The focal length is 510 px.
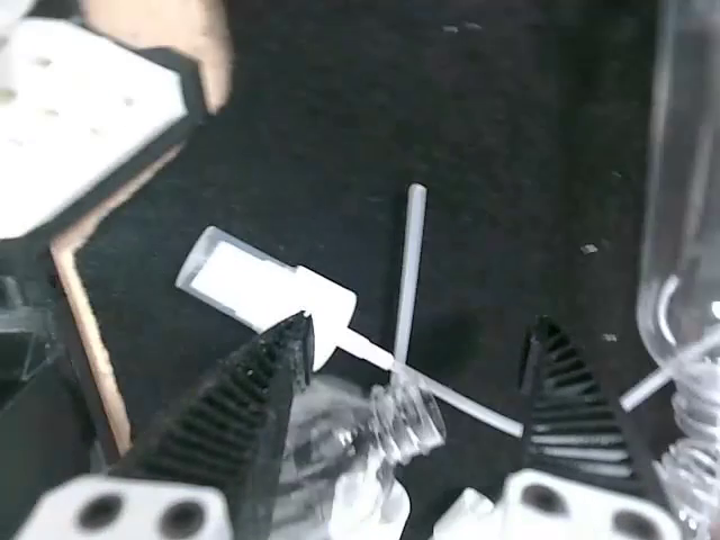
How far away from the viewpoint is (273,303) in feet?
0.456

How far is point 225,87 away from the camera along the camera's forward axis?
12.0cm

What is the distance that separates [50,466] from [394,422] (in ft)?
0.330

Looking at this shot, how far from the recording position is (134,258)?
0.136 m

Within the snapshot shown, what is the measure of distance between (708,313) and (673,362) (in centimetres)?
1.6

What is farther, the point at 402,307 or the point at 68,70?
the point at 402,307

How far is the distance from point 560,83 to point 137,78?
0.095 meters

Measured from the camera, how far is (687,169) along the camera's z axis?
127 mm

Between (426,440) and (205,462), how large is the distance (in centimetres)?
6.2

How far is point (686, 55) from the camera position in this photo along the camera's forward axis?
4.59 inches

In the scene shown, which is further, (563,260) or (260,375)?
(563,260)

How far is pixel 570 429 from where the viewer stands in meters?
0.090

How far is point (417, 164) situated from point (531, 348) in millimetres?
51

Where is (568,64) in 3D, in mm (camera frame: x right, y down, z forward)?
(49, -46, 117)

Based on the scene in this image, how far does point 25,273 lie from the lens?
0.137 meters

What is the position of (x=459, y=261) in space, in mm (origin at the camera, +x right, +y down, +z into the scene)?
(28, -1, 136)

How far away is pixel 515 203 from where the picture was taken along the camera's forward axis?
0.426 feet

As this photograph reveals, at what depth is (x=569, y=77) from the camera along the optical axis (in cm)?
11.8

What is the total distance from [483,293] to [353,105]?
61mm

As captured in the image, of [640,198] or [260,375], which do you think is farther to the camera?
[640,198]

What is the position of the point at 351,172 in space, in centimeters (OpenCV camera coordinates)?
(0.0, -2.3, 12.7)
